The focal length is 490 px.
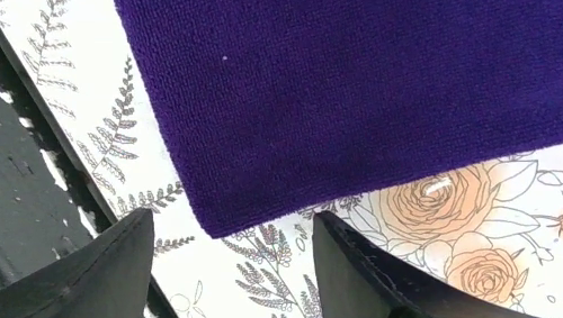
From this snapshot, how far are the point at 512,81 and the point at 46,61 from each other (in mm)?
144

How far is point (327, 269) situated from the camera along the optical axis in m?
0.127

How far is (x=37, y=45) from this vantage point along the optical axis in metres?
0.152

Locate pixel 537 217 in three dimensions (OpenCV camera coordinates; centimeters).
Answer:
(9.0, 2.1, 18.1)

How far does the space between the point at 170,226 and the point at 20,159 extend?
5.9cm

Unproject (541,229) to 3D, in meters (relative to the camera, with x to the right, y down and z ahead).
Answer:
(0.092, 0.025, 0.182)

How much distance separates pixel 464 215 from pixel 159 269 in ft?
0.375

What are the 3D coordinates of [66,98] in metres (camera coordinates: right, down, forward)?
(-0.073, -0.021, 0.159)

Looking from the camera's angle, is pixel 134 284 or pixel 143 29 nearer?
pixel 134 284

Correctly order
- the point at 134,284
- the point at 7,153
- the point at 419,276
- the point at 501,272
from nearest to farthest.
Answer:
the point at 419,276, the point at 134,284, the point at 7,153, the point at 501,272

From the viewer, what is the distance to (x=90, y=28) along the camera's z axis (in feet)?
0.495

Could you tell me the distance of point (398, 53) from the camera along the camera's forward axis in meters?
0.146

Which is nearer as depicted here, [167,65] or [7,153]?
[167,65]

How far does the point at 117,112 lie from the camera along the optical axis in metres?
0.162

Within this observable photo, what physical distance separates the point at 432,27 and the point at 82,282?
0.377ft

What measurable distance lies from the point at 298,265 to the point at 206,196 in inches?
1.93

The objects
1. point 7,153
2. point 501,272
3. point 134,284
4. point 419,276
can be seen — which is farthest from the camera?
point 501,272

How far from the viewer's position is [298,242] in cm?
18.2

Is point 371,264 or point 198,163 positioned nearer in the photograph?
point 371,264

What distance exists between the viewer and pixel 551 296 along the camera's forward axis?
0.194 m

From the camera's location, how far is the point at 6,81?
0.156m

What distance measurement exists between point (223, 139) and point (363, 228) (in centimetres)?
6.3

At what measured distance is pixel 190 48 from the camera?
0.142 m
